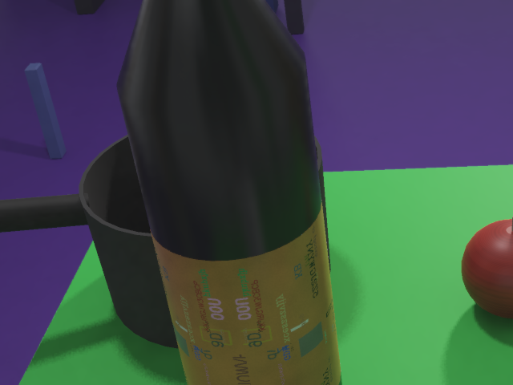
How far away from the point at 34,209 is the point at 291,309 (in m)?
0.231

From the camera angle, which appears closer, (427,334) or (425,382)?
(425,382)

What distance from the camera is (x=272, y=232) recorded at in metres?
0.408

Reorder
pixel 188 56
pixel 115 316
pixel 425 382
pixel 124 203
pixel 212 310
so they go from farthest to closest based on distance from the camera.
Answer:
pixel 124 203 > pixel 115 316 > pixel 425 382 > pixel 212 310 > pixel 188 56

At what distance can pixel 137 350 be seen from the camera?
60.2 cm

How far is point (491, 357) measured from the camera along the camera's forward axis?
1.810 feet

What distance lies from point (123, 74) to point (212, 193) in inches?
2.63

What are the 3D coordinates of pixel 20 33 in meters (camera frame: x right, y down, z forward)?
(-0.842, -0.568, 3.148)

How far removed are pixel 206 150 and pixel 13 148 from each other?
209.5cm

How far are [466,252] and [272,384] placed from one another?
0.607 feet

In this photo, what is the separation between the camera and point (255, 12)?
0.378m

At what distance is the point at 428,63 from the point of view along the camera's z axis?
8.130ft

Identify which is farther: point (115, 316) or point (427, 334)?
point (115, 316)

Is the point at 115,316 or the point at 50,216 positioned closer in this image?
the point at 50,216

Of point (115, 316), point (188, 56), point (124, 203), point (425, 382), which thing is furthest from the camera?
point (124, 203)

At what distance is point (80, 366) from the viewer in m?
0.595

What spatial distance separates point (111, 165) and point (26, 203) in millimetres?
87

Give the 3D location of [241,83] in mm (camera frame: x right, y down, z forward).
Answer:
(-6, -46, 371)

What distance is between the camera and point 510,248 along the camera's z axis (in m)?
0.548

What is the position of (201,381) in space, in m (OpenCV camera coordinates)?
(-0.029, 0.100, 0.466)

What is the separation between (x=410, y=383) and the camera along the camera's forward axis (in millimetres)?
542

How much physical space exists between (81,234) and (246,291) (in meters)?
1.594

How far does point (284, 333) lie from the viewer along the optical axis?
0.439 metres
